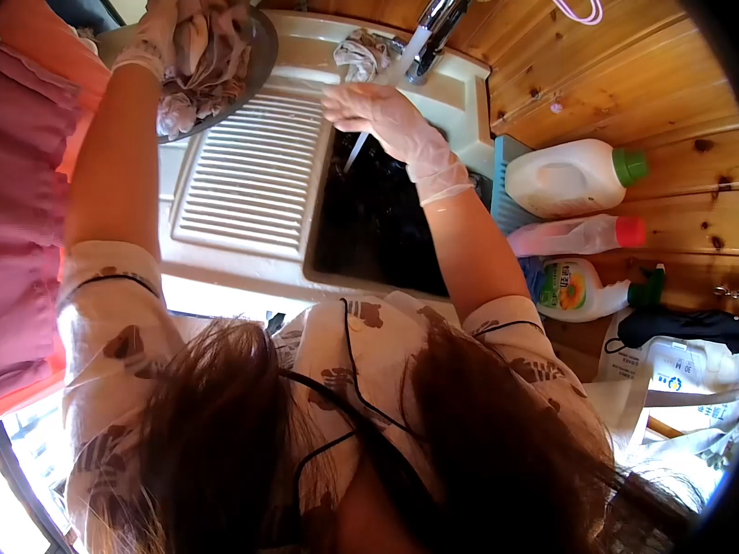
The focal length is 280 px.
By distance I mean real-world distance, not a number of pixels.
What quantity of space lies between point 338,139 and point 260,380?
526mm

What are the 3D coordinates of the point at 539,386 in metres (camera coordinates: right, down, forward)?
(0.138, 0.086, 0.186)

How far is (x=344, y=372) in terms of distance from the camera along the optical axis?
0.771 feet

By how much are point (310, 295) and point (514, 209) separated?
0.403m

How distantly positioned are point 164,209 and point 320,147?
293mm

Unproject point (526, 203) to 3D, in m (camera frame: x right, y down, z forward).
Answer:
(0.299, -0.134, 0.465)

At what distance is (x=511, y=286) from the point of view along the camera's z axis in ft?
0.952

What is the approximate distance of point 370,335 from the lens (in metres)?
0.267

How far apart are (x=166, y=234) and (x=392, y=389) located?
1.395ft

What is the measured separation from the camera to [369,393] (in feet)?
0.643

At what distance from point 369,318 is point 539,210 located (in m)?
0.395

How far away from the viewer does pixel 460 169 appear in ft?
0.908

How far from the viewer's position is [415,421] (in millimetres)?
168

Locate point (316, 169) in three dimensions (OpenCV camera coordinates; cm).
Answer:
(-8.7, -18.0, 44.8)

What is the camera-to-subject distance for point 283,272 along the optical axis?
42.5 centimetres

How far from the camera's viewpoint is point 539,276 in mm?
490

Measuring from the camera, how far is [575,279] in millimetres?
411
